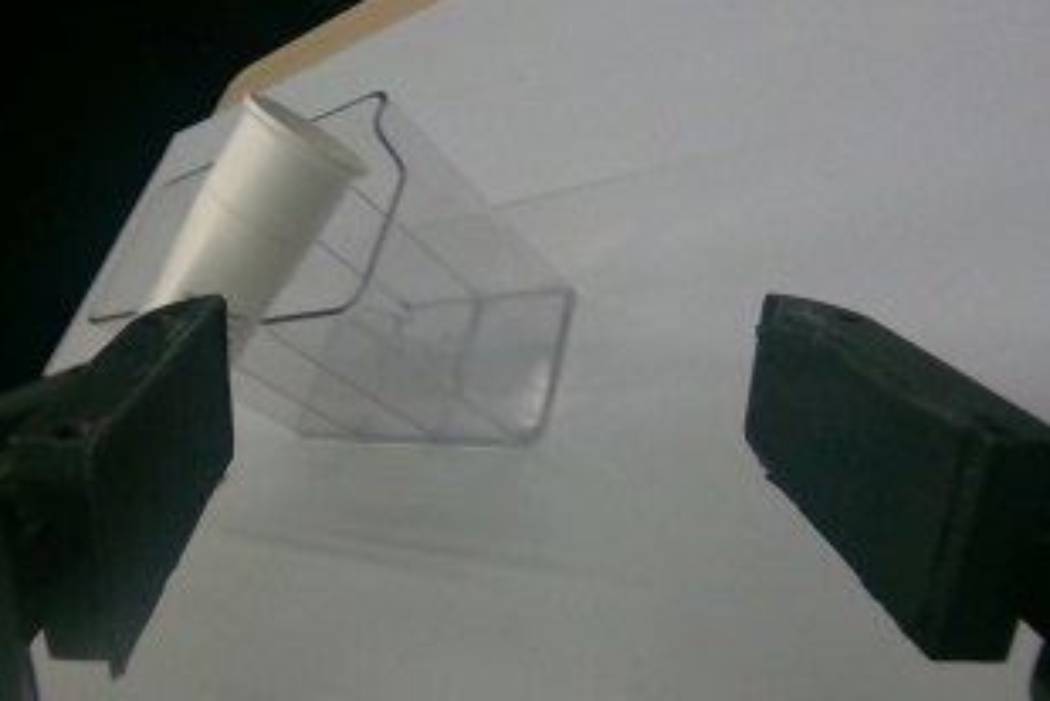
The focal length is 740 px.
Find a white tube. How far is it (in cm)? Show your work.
Location: (286, 167)
Endpoints: (198, 197), (300, 258)
Apparent size = √((300 - 198)² + (258 - 197)²) = 119 px
Physical size ≈ 2.2 cm
Distance = focal length × physical size / apparent size = 740 × 2.2 / 119 = 13.7 cm
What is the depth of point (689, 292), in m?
0.225
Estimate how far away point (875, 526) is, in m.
0.075
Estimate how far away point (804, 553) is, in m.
0.168
